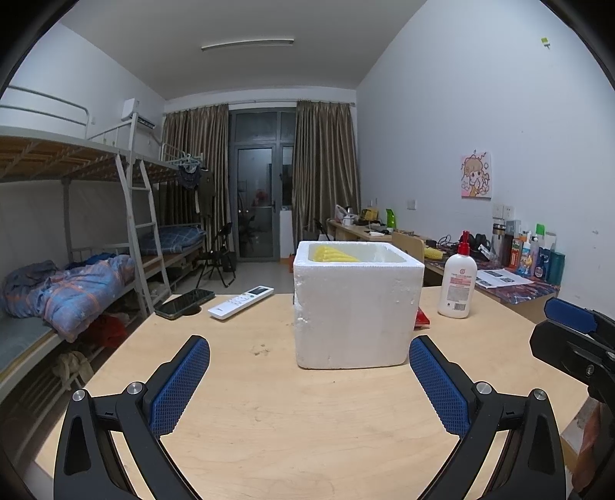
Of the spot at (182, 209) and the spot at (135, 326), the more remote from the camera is the spot at (182, 209).
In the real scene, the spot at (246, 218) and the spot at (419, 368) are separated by three hundred ninety-three centimetres, point to point.
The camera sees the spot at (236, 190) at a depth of three hundred sixty-four centimetres.
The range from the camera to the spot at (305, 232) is three hundred fifty-five centimetres.
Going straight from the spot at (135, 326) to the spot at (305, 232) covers two hundred sixty-five centimetres.
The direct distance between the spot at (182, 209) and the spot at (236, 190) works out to ninety-seven centimetres.
